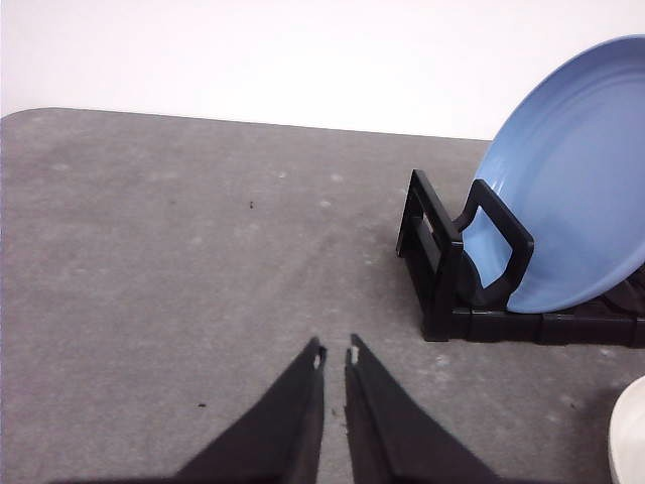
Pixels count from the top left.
Operator: Which one is more in the foreground, the spot at pixel column 363, row 427 or the spot at pixel column 55, row 219?
Robot: the spot at pixel column 363, row 427
Operator: Does the spot at pixel column 234, row 40 fall at a range of less than 40 centimetres from the camera? Answer yes or no.
Robot: no
Operator: Camera-to-spot at pixel column 97, row 360 range, in centimeters? Round it. Don't use digits.
Robot: twenty-seven centimetres
Operator: Give the depth of the spot at pixel column 323, row 173 relative to the camera. (in centimeters) Round it. Don't use digits.
Robot: fifty-six centimetres
